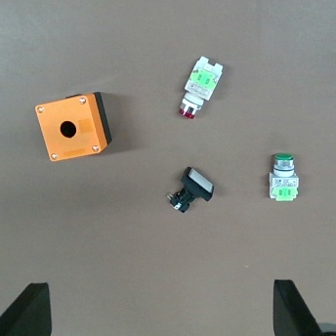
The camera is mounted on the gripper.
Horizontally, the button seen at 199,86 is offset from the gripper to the right.
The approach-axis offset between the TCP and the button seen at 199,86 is 0.355 metres.
